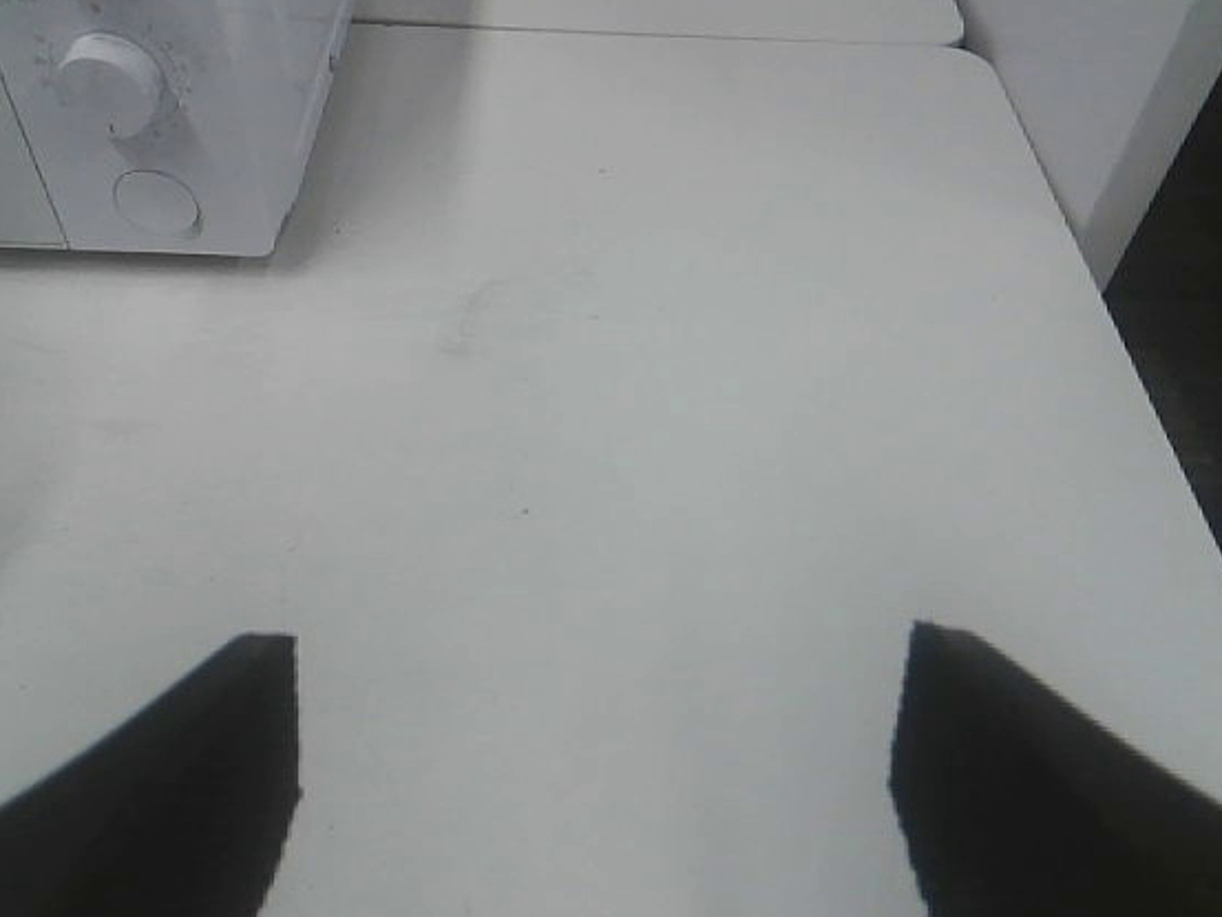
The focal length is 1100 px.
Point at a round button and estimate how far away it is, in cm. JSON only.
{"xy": [153, 202], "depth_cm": 48.9}
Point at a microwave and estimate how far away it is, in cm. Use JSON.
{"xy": [104, 91], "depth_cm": 43.1}
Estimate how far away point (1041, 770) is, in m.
0.09
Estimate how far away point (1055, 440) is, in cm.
48.7
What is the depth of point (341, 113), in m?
0.62
